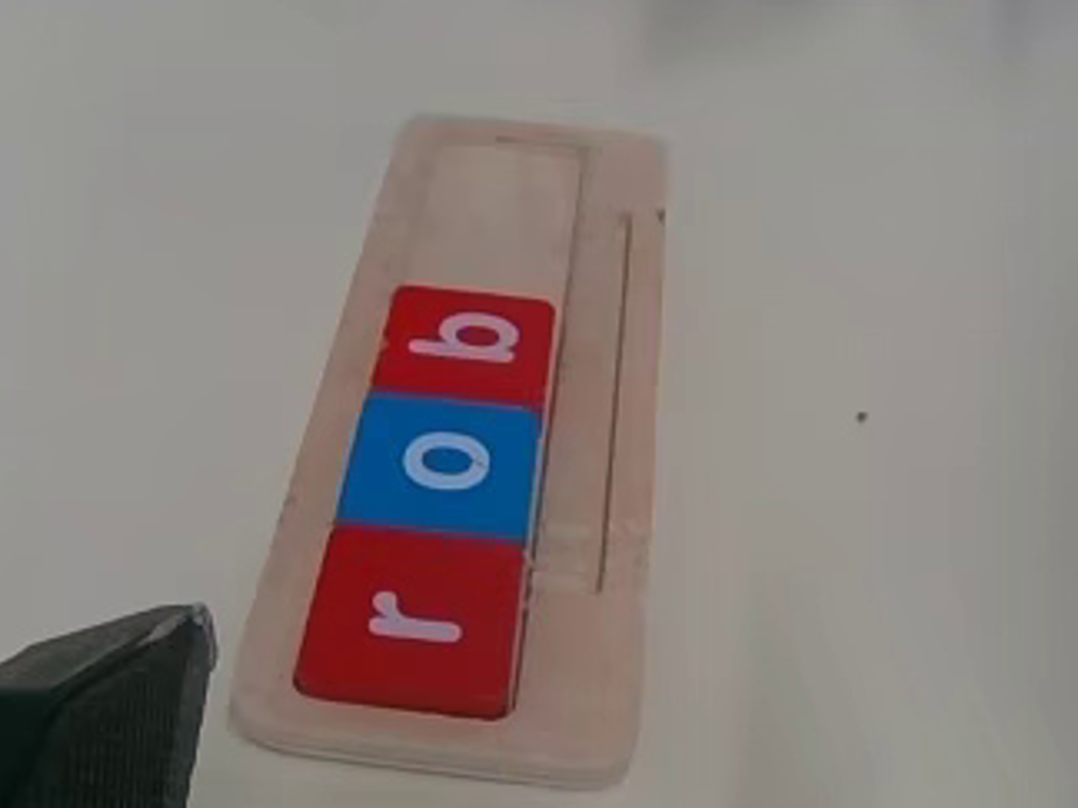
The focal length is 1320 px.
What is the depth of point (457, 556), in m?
0.224
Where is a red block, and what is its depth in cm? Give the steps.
Location: (410, 626)
Opposite edges: (310, 609), (518, 633)
Size in pixels = sqrt((518 - 310)**2 + (633 - 609)**2) = 209 px
True size ~ 3.4 cm
Depth = focal length * true size / size in pixels = 1320 * 3.4 / 209 = 21.5 cm
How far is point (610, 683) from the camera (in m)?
0.221
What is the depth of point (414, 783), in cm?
21.0
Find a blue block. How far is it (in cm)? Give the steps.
Location: (440, 467)
Opposite edges: (350, 456), (532, 475)
Size in pixels = sqrt((532 - 350)**2 + (475 - 456)**2) = 183 px
True size ~ 3.3 cm
Depth = focal length * true size / size in pixels = 1320 * 3.3 / 183 = 23.8 cm
